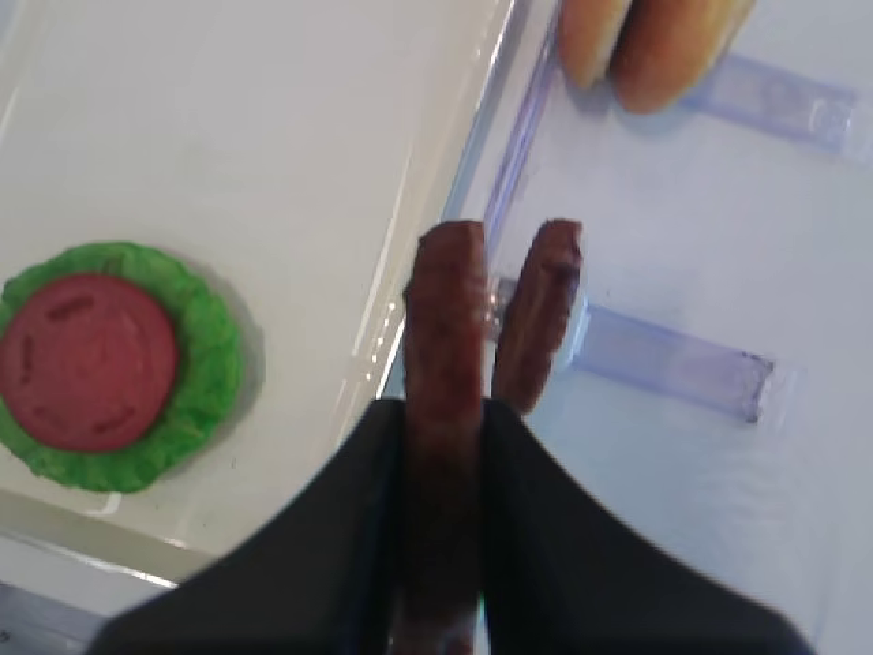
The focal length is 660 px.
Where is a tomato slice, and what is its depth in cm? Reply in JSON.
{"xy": [89, 355], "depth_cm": 30.9}
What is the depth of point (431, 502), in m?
0.104
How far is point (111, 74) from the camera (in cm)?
34.0
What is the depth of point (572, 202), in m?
0.343
